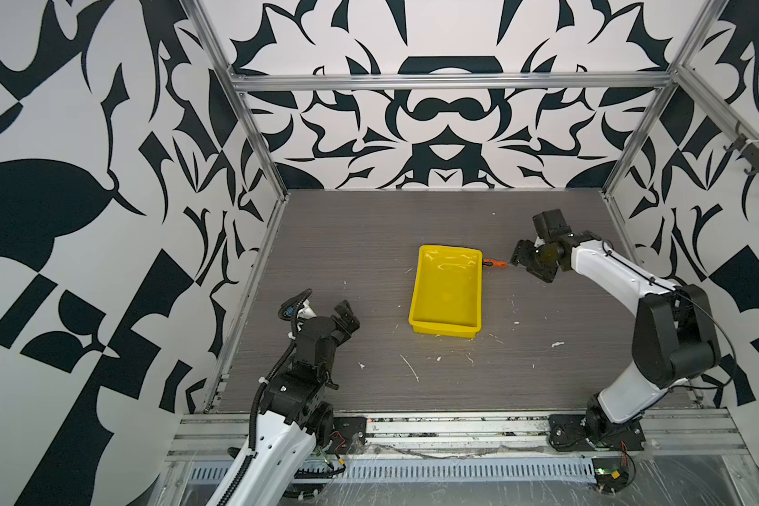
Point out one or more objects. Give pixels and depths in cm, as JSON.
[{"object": "orange handled screwdriver", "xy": [487, 262], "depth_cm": 101.5}, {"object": "yellow plastic bin", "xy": [446, 292], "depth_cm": 98.8}]
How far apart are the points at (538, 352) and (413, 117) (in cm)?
75.3
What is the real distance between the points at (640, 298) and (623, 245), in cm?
71.8
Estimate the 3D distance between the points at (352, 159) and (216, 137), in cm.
40.2
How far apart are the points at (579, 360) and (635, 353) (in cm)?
38.3
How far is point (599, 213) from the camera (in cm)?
120.7
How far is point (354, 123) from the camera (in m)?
1.08
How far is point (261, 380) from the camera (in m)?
0.59
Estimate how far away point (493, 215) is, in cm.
117.4
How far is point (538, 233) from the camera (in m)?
0.78
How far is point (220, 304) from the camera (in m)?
0.93
